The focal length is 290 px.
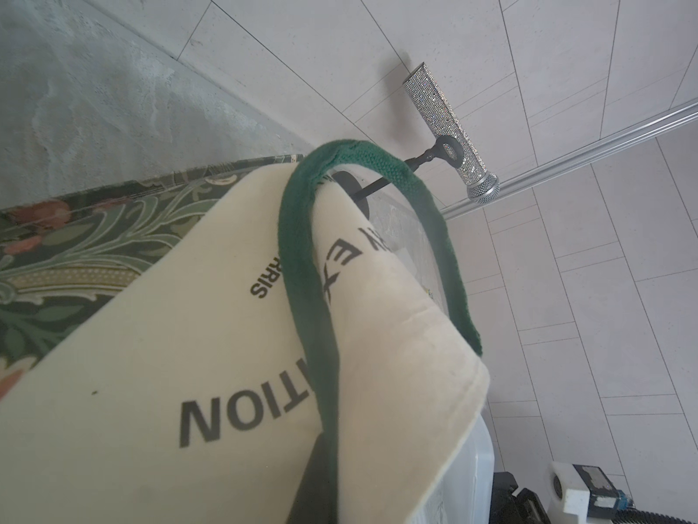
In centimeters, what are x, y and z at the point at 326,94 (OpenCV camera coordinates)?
(-3.7, -24.1, 46.2)

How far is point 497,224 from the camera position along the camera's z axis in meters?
0.87

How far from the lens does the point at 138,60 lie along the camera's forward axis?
316 millimetres

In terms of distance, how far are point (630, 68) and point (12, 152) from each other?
0.82 meters

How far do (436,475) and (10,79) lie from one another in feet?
1.21

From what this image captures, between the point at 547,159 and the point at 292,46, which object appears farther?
the point at 547,159

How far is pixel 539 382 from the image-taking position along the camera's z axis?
2.568ft

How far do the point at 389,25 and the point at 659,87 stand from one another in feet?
1.88

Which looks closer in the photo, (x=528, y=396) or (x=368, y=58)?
(x=368, y=58)

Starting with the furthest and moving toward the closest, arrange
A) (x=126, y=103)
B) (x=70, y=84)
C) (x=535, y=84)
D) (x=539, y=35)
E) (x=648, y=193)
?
(x=648, y=193), (x=535, y=84), (x=539, y=35), (x=126, y=103), (x=70, y=84)

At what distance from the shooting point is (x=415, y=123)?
0.56m

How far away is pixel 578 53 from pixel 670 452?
78.7cm

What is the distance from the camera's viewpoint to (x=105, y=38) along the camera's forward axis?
0.970ft

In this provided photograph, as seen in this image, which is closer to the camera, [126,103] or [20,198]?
[20,198]

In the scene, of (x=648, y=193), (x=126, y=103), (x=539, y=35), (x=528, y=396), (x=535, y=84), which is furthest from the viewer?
(x=528, y=396)

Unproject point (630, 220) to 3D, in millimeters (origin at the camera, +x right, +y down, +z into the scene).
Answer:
(659, -90, 698)

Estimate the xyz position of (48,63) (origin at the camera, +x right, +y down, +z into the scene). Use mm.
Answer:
(-253, -156, 249)

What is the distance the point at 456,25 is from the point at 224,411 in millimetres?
490

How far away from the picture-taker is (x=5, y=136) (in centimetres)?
21.4

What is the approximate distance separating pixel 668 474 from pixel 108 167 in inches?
43.66

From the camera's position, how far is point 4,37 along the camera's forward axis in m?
0.23

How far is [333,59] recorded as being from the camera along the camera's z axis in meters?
0.41

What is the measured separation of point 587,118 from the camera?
0.63 metres
